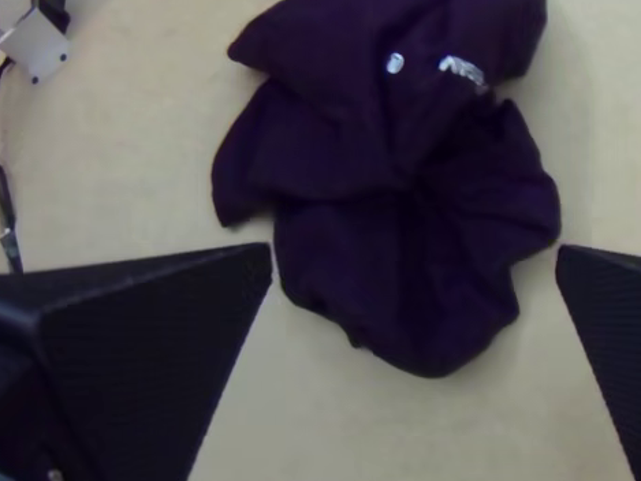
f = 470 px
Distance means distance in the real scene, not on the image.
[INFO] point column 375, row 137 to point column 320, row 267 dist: 73 mm
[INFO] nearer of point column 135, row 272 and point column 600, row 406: point column 135, row 272
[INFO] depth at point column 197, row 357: 85 mm
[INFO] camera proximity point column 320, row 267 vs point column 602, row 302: point column 602, row 302
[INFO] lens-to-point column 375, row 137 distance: 223 mm
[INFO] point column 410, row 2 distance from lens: 218 mm
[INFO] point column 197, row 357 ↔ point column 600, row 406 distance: 254 mm
